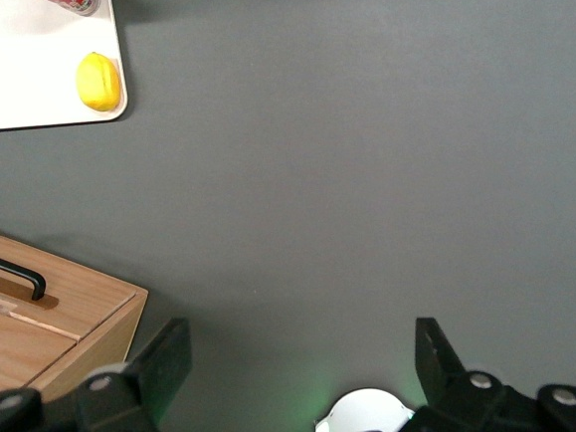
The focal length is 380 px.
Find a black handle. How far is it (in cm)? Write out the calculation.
Location: (26, 274)
Edge pixels: (10, 262), (44, 294)
Apparent size = √((44 - 10)² + (294 - 262)²) = 47 px
True size ≈ 6.5 cm
Depth = focal length · true size / apparent size = 380 · 6.5 / 47 = 52.6 cm
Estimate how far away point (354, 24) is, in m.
0.578
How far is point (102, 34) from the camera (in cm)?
57.3
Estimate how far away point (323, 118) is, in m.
0.600
